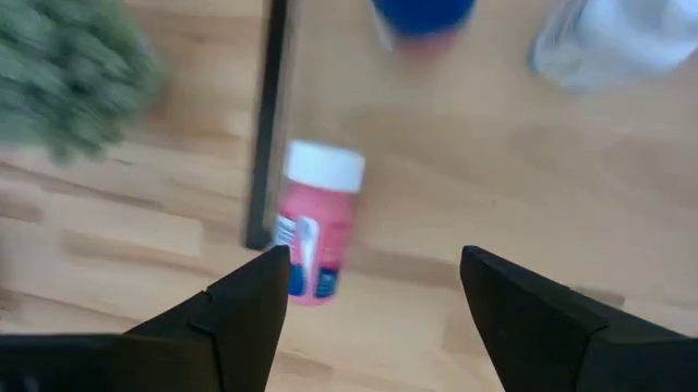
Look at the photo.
You point straight at the blue bottle seen at (424, 16) after moving 1.6 cm right and 7.1 cm up.
To reach the pink bottle seen at (314, 222), the hand has to go left.
Only counting the approach direction, the blue bottle seen at (424, 16) is forward of the fingertip plane by 3.6 cm.
